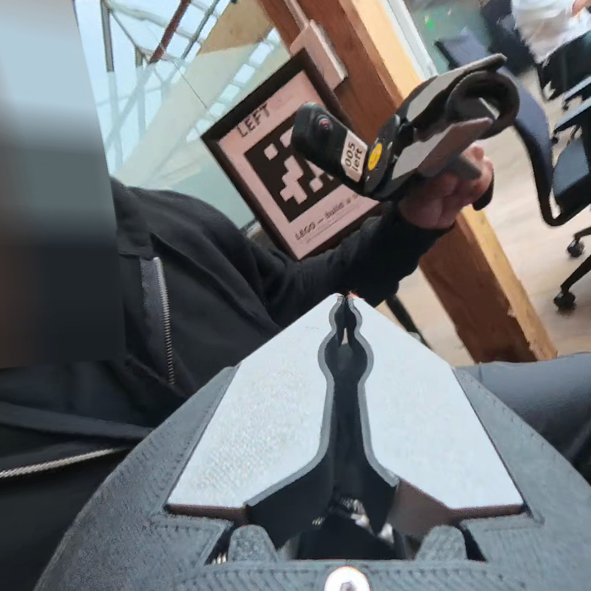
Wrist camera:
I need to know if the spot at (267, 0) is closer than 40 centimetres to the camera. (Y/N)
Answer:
N
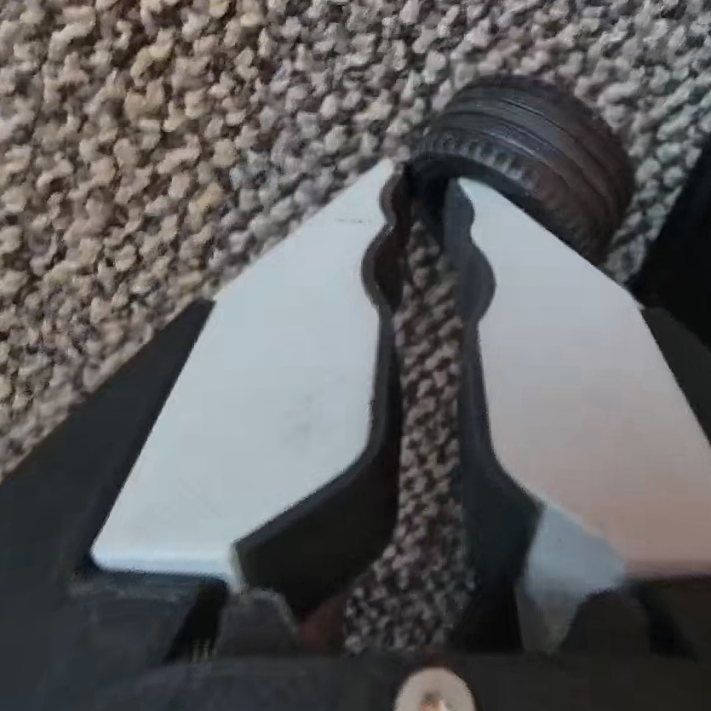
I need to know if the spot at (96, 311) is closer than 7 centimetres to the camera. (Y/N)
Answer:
N
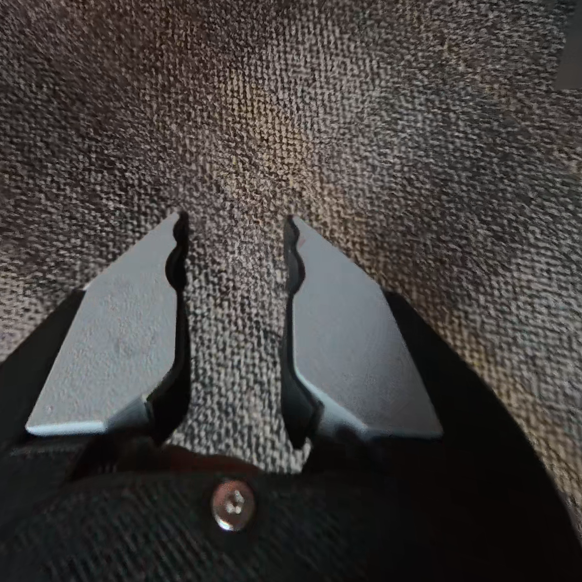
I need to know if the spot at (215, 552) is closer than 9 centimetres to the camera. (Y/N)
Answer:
Y
